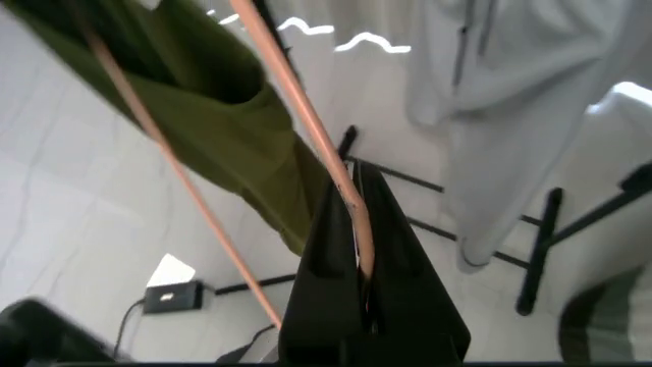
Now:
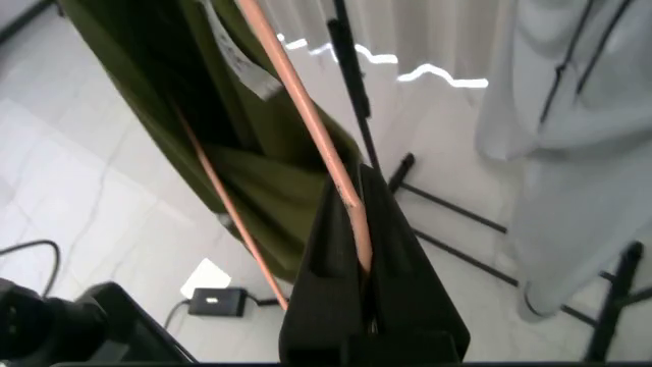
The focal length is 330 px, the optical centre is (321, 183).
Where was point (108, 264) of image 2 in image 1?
[47, 275]
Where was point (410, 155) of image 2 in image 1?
[351, 127]
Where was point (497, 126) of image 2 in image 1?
[425, 92]
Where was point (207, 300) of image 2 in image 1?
[162, 297]
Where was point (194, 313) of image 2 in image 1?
[150, 312]
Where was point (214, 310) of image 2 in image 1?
[170, 306]
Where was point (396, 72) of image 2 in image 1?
[333, 43]
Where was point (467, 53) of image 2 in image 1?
[398, 20]
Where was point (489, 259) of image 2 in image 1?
[433, 220]
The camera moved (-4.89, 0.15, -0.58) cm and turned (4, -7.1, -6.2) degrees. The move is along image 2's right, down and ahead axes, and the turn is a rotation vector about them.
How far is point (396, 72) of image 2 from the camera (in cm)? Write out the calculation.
In image 1: (333, 43)
Lens distortion: small
With the camera's turn undone = (333, 43) rotated by (-4, 7.1, 6.2) degrees = (387, 72)
Shift in x = 387 - 396 = -9 px, too small to triangulate
Depth ~ 156.4 cm
